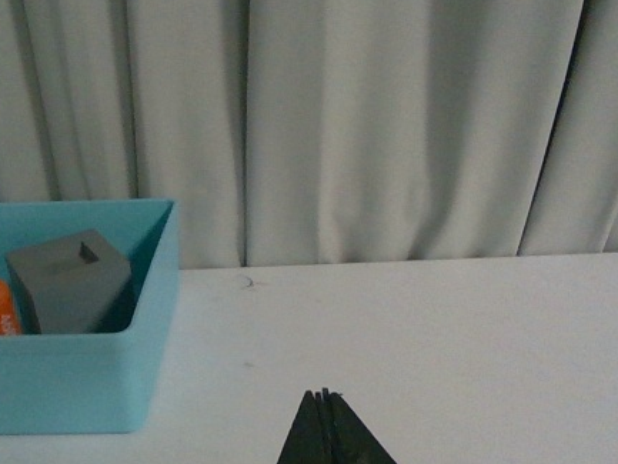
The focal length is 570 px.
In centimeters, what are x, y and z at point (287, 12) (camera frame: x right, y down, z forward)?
(-2.0, -19.3, 51.6)

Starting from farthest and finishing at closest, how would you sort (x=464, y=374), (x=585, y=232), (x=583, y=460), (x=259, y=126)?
(x=585, y=232) → (x=259, y=126) → (x=464, y=374) → (x=583, y=460)

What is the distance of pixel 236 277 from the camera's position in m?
0.634

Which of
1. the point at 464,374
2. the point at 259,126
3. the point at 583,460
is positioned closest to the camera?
the point at 583,460

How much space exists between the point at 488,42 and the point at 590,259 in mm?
296

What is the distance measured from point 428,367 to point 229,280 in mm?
237

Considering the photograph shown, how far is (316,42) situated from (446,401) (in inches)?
13.25

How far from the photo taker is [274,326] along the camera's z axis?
1.827 feet

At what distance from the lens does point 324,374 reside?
0.497 m

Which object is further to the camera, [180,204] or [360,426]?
[180,204]

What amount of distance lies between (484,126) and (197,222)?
311mm

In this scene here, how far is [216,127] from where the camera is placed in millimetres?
568

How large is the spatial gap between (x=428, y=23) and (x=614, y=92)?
19.4cm

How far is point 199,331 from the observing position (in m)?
0.542

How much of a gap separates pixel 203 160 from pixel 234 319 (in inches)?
6.47

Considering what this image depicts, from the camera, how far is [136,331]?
37.9 centimetres

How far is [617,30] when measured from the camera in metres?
0.555

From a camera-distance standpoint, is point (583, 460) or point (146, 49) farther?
point (146, 49)

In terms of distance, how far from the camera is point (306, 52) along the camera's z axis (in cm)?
53.7

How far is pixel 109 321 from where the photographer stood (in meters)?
0.496

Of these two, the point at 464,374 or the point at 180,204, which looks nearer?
the point at 464,374

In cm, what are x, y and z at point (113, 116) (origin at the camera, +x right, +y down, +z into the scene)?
(-18.7, -11.0, 53.6)

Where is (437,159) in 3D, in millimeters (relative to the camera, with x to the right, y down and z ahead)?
(134, -76, 626)
